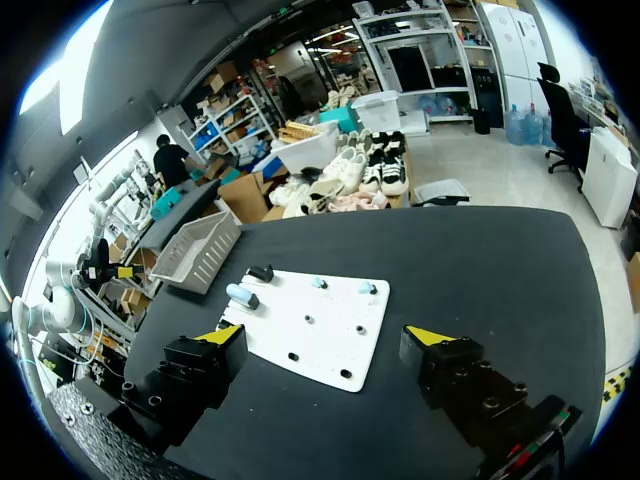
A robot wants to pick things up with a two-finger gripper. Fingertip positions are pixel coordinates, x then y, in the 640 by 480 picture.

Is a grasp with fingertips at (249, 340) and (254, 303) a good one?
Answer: No

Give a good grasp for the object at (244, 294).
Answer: [[240, 310], [251, 289]]

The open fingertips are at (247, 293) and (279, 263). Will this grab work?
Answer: No

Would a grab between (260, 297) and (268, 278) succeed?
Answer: No

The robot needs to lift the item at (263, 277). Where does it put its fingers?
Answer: [[249, 276], [279, 277]]

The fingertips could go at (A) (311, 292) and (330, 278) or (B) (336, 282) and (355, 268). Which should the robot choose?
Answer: A

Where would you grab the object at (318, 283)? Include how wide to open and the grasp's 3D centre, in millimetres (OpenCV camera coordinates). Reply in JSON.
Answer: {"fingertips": [[315, 294], [327, 276]], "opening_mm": 36, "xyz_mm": [-5, 54, 328]}

